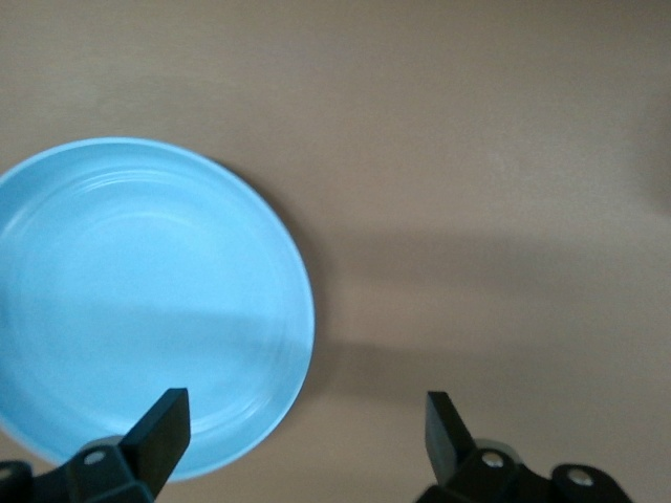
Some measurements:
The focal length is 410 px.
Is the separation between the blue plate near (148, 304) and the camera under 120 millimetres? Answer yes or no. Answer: No.
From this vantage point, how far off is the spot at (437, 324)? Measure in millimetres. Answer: 248 millimetres.
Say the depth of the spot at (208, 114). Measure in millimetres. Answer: 224 millimetres.
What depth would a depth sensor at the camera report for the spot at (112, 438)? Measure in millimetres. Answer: 232 millimetres.
